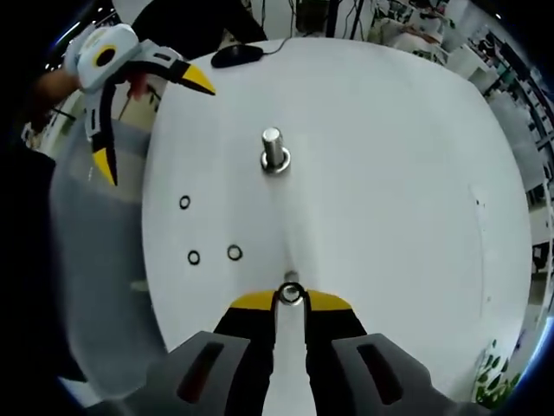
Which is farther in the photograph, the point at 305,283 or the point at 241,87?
the point at 241,87

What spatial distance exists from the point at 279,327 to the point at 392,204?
207 millimetres

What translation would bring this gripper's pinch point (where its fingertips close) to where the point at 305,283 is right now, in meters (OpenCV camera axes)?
(0.020, 0.019, 0.069)

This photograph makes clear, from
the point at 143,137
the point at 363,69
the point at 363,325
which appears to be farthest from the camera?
the point at 363,69

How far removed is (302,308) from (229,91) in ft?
1.147

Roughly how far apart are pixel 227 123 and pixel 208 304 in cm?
25.4

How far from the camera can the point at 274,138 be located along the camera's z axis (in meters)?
0.160

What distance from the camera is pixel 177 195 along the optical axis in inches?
8.85

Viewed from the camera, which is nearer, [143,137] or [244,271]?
[244,271]

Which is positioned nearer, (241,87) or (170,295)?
(170,295)

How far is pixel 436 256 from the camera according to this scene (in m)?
0.189

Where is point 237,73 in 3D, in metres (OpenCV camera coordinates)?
(-0.089, -0.270, 0.275)

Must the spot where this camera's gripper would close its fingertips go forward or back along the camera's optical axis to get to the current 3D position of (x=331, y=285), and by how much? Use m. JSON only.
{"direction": "forward", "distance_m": 0.067}

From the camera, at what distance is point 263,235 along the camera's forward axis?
0.208 m

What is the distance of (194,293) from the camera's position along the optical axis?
0.643 feet

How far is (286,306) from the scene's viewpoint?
18.9 cm

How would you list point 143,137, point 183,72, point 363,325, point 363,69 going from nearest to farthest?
point 183,72 → point 363,325 → point 143,137 → point 363,69

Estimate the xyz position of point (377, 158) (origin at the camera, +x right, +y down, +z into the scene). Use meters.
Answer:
(0.132, -0.075, 0.224)

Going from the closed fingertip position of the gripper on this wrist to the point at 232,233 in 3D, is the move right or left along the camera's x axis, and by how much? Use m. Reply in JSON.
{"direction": "left", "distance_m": 0.064}

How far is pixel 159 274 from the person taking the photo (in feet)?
0.665

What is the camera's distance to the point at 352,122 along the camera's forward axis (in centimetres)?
23.8

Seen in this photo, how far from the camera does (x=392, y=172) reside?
0.719 feet

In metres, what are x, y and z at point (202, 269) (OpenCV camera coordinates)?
(-0.098, 0.071, 0.202)

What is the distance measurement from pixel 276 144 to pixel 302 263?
0.426ft

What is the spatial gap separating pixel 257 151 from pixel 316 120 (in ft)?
0.322

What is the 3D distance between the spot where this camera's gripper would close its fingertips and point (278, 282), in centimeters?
7.3

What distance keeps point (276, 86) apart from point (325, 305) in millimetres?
318
